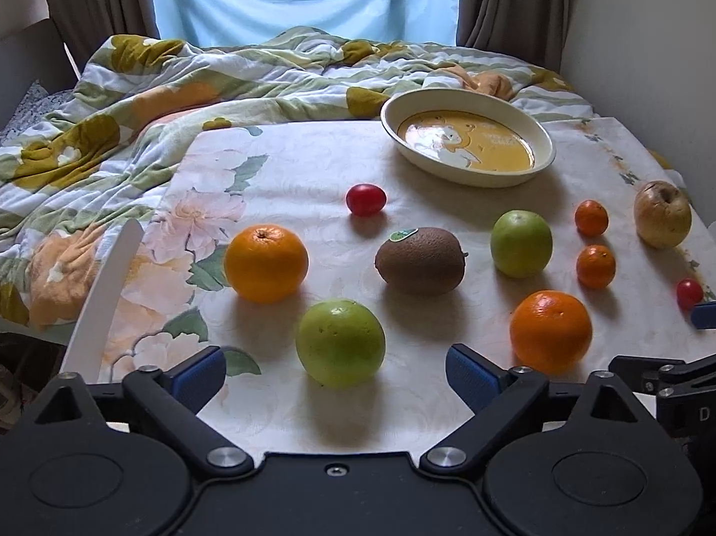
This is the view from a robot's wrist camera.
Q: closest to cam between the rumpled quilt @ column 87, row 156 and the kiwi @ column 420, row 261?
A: It looks like the kiwi is nearer.
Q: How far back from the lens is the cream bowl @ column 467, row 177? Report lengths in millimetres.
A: 315 millimetres or so.
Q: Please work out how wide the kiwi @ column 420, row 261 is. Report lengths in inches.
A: My estimate is 2.5 inches.
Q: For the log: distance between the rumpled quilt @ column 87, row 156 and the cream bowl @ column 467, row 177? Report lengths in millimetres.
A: approx 885 millimetres
